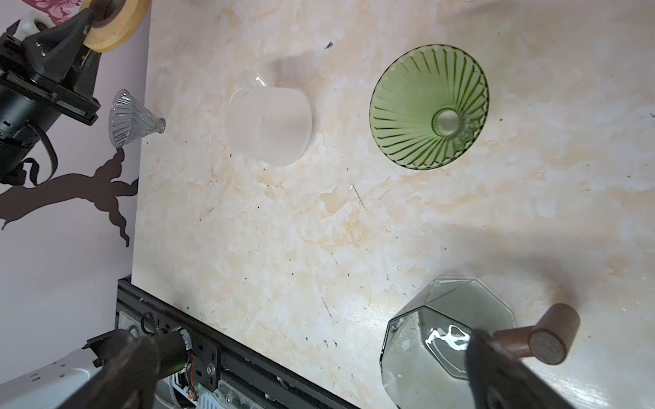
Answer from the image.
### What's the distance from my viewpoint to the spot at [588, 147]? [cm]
26.0 cm

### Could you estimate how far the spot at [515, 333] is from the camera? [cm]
22.5 cm

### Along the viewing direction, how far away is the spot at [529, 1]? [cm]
27.6 cm

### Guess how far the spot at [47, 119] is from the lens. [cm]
32.7 cm

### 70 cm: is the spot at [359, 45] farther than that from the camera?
no

